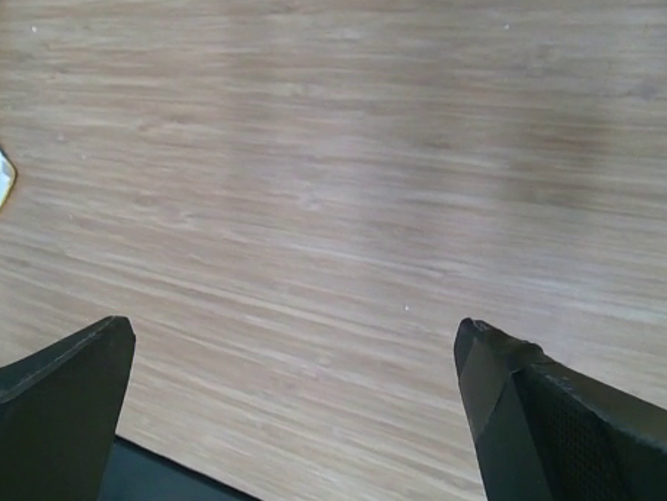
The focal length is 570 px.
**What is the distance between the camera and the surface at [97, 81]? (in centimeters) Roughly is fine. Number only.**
31

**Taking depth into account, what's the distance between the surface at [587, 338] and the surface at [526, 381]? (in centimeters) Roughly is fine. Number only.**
14

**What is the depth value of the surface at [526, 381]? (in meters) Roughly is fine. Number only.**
0.11

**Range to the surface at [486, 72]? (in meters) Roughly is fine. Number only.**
0.22

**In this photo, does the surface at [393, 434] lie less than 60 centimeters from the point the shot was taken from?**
Yes.

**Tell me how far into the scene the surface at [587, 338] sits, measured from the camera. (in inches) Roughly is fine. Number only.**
9

